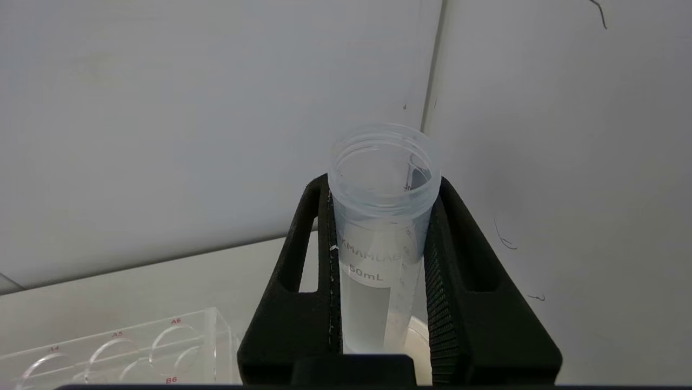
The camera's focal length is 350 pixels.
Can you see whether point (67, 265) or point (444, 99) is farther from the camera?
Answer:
point (67, 265)
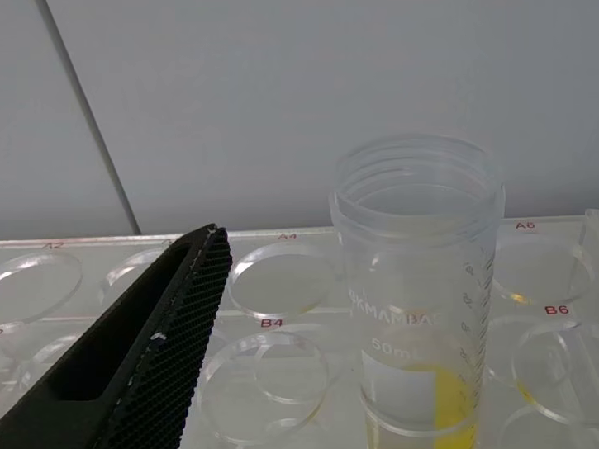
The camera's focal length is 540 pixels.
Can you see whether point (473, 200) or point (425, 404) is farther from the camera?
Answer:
point (473, 200)
